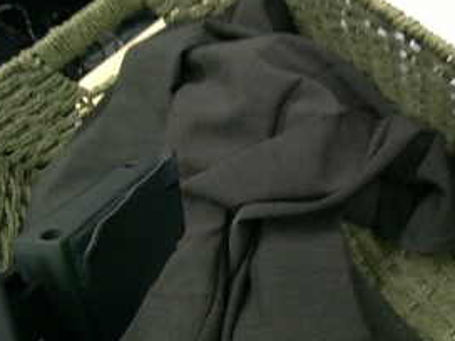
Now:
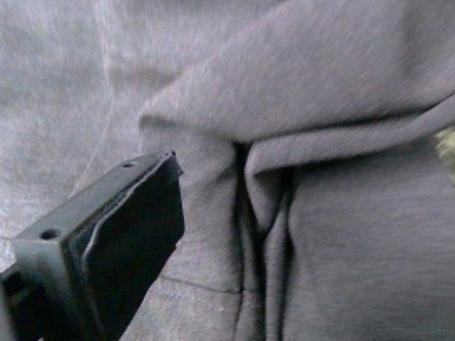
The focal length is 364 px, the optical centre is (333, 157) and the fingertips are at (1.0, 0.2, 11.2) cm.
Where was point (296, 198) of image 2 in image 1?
[257, 248]
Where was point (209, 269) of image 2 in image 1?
[195, 285]
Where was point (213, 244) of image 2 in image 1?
[201, 268]
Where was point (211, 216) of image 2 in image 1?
[204, 252]
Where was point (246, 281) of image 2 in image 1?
[217, 294]
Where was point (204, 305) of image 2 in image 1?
[186, 307]
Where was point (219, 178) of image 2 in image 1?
[213, 233]
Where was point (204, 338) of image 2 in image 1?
[182, 327]
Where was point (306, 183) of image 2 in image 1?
[265, 237]
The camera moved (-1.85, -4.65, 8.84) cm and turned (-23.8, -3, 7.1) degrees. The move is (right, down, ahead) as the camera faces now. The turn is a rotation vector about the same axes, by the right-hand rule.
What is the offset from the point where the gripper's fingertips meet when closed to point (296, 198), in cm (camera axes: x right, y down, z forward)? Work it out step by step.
Match in image 1: (257, 248)
Lens distortion: small
Without the rotation = (257, 248) rotated by (23.8, 3, -7.1) degrees = (280, 102)
Parallax in y = 102 - 198 = -96 px
Pixels from centre = 102 - 157 = -55 px
Depth = (focal length * move down - pixels from centre * move ahead) / parallax = (364 * (-4.65) - (-55) * 8.84) / (-96) = (-1692.6 - (-486.2)) / (-96) = -1206.4 / (-96) = 12.6 cm
Right of the camera = (x - centre x) * depth / focal length = (296 - 333) * 12.6 / 364 = -1.3 cm
Down from the camera = (y - centre y) * depth / focal length = (198 - 157) * 12.6 / 364 = 1.4 cm
From the fingertips = (right, down, depth) - fingertips = (-1.3, 1.4, 12.6) - (1.0, 0.2, 11.2) = (-2.3, 1.2, 1.4) cm
Between the fingers? maybe
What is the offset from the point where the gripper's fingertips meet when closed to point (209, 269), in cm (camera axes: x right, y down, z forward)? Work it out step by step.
Match in image 1: (195, 285)
Lens distortion: small
Without the rotation = (195, 285) rotated by (23.8, 3, -7.1) degrees = (231, 142)
Parallax in y = 142 - 269 = -127 px
Pixels from centre = 142 - 157 = -15 px
Depth = (focal length * move down - pixels from centre * move ahead) / parallax = (364 * (-4.65) - (-15) * 8.84) / (-127) = (-1692.6 - (-132.6)) / (-127) = -1560 / (-127) = 12.3 cm
Right of the camera = (x - centre x) * depth / focal length = (209 - 333) * 12.3 / 364 = -4.2 cm
Down from the camera = (y - centre y) * depth / focal length = (269 - 157) * 12.3 / 364 = 3.8 cm
From the fingertips = (right, down, depth) - fingertips = (-4.2, 3.8, 12.3) - (1.0, 0.2, 11.2) = (-5.2, 3.6, 1.1) cm
Between the fingers? no
